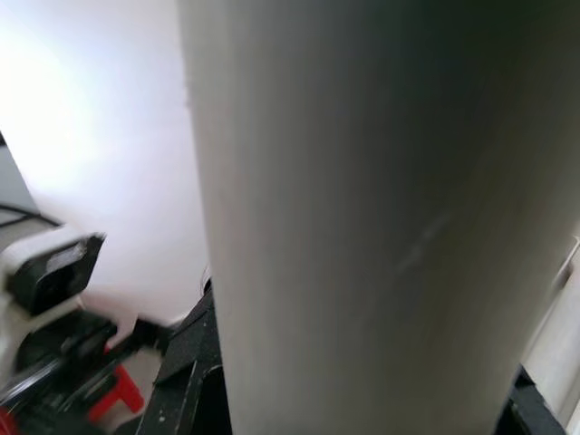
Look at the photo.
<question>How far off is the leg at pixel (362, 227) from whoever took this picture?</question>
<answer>around 0.045 m</answer>
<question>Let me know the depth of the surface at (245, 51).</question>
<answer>around 0.043 m</answer>
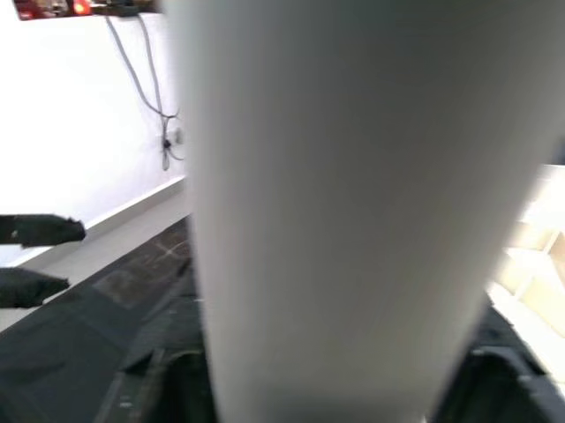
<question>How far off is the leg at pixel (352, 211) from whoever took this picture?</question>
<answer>around 0.046 m</answer>
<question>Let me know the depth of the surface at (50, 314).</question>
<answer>around 0.301 m</answer>
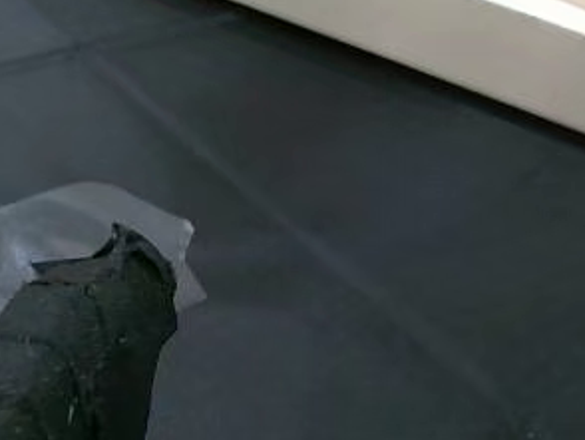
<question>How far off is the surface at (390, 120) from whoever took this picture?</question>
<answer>around 0.251 m</answer>
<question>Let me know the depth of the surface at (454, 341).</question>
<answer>around 0.181 m</answer>
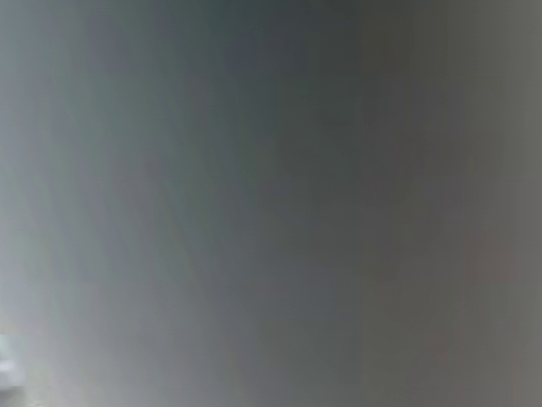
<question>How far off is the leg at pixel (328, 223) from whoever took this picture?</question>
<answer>around 0.047 m</answer>
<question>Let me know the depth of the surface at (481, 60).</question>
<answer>around 0.043 m</answer>
